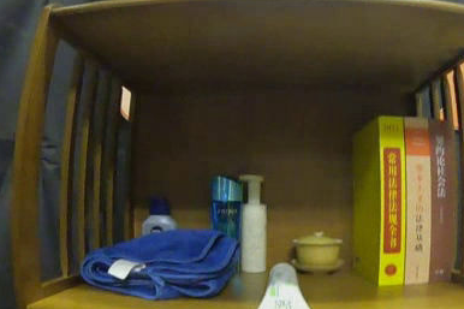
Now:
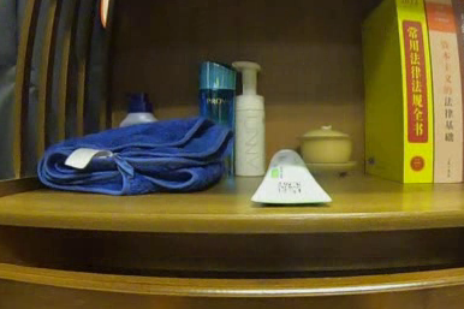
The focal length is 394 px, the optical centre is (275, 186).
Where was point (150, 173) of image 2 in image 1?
[177, 284]
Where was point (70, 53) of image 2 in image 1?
[101, 160]
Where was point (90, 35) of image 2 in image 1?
[116, 139]
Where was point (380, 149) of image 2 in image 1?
[363, 253]
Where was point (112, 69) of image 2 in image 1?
[134, 166]
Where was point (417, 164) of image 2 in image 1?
[390, 270]
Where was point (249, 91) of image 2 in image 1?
[254, 201]
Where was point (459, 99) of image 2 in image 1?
[429, 214]
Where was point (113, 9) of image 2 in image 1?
[133, 110]
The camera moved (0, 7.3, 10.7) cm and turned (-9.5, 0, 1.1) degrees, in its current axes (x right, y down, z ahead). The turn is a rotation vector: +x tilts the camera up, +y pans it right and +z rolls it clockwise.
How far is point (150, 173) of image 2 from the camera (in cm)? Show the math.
Same point in image 1: (177, 284)
Lens distortion: too large to triangulate
Depth ≈ 35.6 cm
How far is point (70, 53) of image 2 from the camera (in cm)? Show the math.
Same point in image 1: (101, 160)
Lens distortion: too large to triangulate
Depth ≈ 43.9 cm
